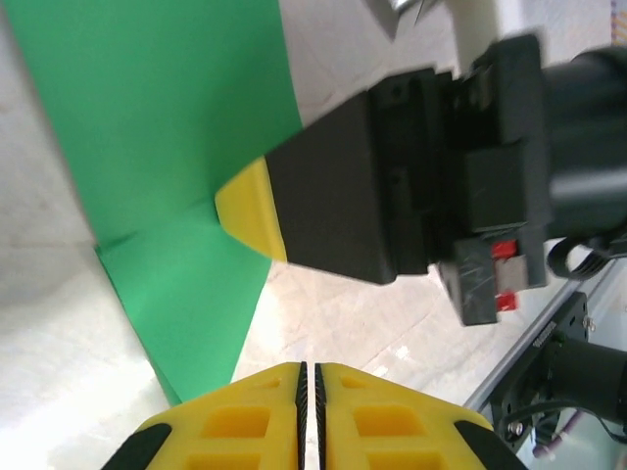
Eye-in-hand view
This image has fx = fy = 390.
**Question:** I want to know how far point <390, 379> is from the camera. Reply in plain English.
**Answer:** Estimated at 9.1 in.

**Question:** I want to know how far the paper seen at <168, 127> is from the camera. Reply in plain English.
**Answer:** Estimated at 5.5 in.

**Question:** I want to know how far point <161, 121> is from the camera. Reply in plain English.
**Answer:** Estimated at 5.4 in.

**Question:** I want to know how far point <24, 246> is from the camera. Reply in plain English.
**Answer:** Estimated at 4.5 in.

